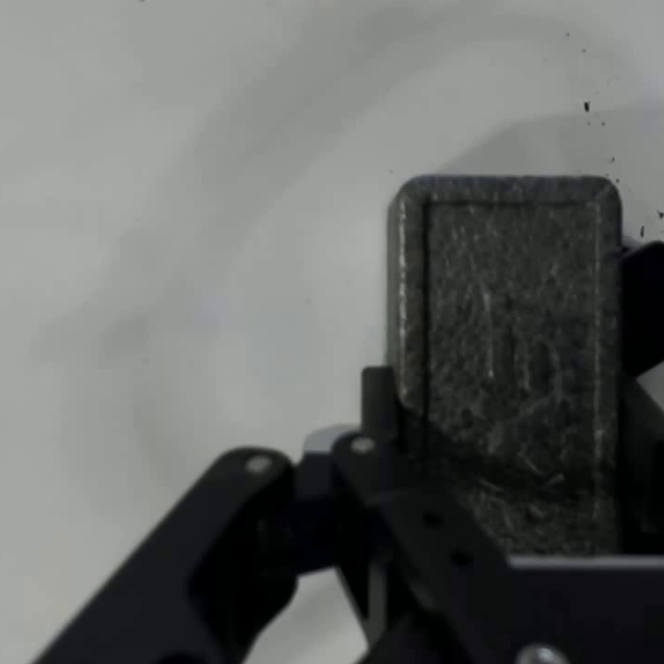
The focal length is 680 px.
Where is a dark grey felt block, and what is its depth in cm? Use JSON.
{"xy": [504, 243], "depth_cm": 15.3}
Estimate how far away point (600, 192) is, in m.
0.15
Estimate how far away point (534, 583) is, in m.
0.09
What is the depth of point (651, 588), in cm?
9.1
